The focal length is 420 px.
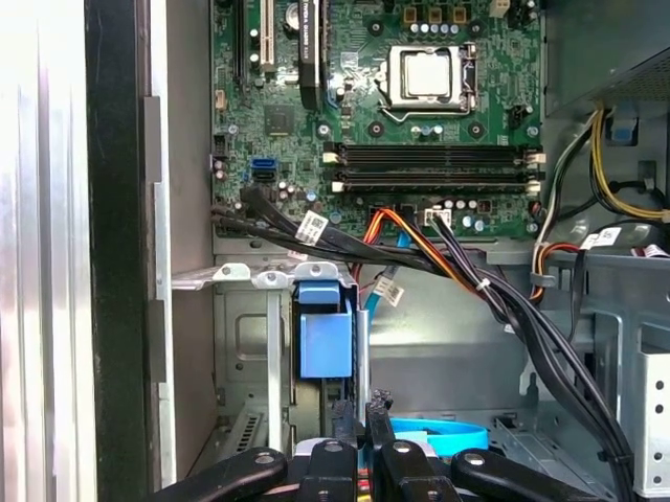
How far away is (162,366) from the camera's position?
6.20 inches

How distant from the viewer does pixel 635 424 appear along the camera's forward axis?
17.7 centimetres

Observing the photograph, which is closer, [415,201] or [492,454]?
[492,454]

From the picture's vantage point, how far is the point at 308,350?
170 mm

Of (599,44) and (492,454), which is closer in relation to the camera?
(492,454)

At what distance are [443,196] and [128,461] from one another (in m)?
0.249

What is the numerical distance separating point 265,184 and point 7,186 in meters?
0.204

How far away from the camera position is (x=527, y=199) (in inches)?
12.36

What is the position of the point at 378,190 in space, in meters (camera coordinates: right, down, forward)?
(0.031, -0.047, 0.300)

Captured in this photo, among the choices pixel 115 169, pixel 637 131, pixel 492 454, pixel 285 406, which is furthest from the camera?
pixel 637 131

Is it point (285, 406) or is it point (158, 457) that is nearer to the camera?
point (158, 457)

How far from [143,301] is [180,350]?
0.094 meters

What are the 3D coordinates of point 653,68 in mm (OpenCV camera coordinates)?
(180, -106, 231)

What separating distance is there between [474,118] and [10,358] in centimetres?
40.6

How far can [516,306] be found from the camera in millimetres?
253

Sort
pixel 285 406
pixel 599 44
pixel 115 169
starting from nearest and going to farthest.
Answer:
pixel 115 169
pixel 285 406
pixel 599 44

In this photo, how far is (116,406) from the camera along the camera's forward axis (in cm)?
15.1

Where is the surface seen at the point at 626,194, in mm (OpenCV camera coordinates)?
(231, -49, 324)

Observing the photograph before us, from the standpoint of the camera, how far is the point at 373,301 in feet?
0.904

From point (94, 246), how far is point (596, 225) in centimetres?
34.0

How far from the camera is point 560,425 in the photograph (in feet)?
0.964

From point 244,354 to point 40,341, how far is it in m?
0.163

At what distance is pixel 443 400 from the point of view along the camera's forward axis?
0.334m
